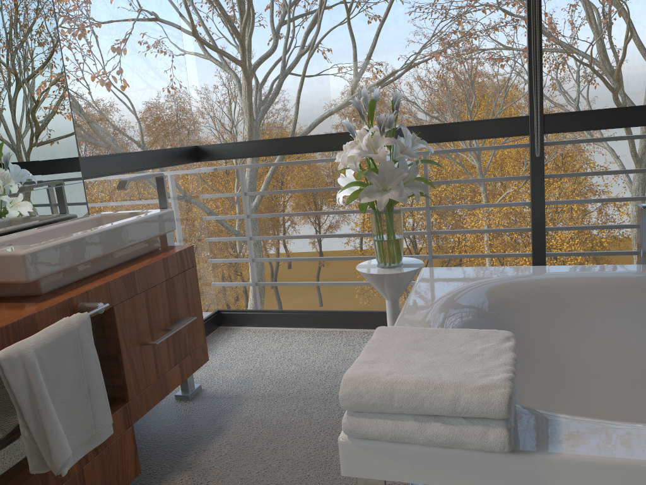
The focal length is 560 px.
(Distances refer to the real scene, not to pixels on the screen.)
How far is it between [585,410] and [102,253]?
1.67 meters

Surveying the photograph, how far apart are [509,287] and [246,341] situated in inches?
61.8

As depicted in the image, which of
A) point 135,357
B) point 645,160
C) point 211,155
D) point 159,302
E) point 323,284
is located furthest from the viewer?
point 645,160

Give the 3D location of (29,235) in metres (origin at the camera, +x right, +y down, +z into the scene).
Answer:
(-0.98, -0.01, 1.86)

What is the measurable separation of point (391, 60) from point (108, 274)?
359 cm

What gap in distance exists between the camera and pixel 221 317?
133 inches

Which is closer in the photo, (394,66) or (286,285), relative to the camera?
(394,66)

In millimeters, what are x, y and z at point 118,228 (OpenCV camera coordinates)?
(-678, -26, 1859)

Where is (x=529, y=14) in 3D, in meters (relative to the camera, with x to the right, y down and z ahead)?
(0.94, -1.01, 2.54)

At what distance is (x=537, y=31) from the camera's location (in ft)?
8.34

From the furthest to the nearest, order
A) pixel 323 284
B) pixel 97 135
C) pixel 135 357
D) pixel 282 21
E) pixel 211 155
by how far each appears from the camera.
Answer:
pixel 282 21 > pixel 97 135 > pixel 323 284 > pixel 211 155 > pixel 135 357

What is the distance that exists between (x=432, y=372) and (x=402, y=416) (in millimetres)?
100

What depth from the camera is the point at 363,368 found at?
1107 mm

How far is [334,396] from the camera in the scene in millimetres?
2352

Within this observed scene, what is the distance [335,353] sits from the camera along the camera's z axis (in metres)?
2.81

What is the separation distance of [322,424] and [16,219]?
1.33 meters

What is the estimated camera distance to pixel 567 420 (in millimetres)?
1087

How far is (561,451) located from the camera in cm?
99

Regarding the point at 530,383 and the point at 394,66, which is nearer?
the point at 530,383

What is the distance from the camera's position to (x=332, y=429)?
2.10 m

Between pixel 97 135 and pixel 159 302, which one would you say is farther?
pixel 97 135

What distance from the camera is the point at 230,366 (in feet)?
9.08

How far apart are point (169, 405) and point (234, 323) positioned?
97 centimetres
